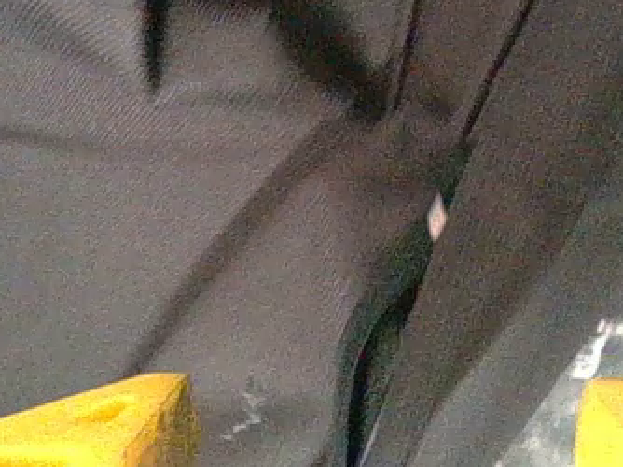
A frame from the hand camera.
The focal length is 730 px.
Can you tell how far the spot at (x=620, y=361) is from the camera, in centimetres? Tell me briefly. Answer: Relative to the camera, the spot at (x=620, y=361) sits at a depth of 20.3 cm.
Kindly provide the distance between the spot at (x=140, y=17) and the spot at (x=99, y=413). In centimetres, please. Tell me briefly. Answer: The Euclidean distance from the spot at (x=140, y=17) to the spot at (x=99, y=413) measures 13.1 cm.
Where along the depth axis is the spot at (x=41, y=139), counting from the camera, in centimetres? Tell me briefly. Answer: The camera sees the spot at (x=41, y=139) at a depth of 23.0 cm.
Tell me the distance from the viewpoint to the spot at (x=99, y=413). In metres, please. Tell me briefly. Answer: The spot at (x=99, y=413) appears at a camera distance of 0.086 m.
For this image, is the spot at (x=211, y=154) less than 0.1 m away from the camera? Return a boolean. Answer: false
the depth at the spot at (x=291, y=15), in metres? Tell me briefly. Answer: The spot at (x=291, y=15) has a depth from the camera of 0.183 m.
